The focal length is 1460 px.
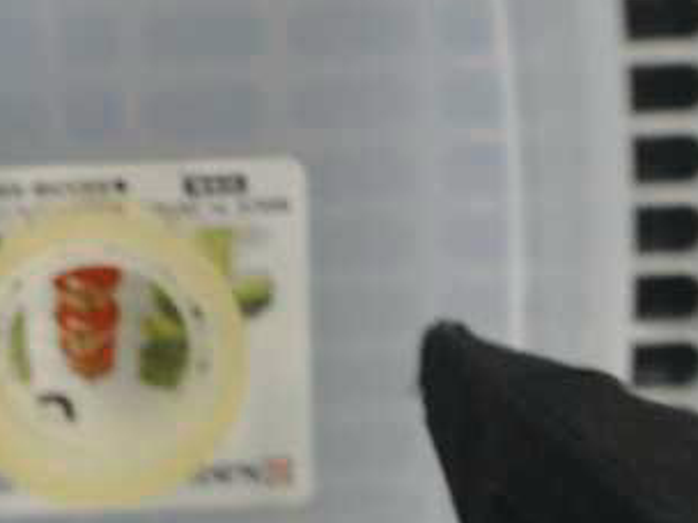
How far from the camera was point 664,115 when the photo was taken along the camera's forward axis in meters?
0.301

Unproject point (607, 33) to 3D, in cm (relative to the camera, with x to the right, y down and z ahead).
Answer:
(3.7, -3.3, 21.8)

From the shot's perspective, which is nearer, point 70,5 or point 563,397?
point 563,397

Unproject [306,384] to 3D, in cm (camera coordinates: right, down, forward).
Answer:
(-0.6, 1.9, 22.1)

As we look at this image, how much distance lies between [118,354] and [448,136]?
0.059 meters

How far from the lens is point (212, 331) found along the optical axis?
0.713 ft

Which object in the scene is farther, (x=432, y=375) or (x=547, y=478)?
(x=432, y=375)

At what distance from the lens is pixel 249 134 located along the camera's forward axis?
214 millimetres

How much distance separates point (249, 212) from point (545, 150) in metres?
0.045

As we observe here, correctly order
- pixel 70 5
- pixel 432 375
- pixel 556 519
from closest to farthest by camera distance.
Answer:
pixel 556 519 < pixel 432 375 < pixel 70 5

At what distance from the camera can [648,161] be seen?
1.003 ft

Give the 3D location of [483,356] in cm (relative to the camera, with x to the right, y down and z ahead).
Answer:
(1.3, 0.9, 14.3)

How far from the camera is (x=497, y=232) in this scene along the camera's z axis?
0.221m

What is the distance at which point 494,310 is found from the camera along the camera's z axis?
0.733 feet

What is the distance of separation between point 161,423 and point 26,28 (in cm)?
6.2

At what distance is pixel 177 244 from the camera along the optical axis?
21.5cm

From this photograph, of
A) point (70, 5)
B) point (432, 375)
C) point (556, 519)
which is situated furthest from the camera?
point (70, 5)

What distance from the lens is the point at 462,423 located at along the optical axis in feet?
0.474

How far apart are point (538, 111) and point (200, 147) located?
0.163 feet

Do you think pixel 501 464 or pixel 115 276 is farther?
pixel 115 276

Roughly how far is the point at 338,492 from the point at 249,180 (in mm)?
50

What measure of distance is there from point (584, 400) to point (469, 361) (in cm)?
1.8

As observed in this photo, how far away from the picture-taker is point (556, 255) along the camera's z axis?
223 millimetres
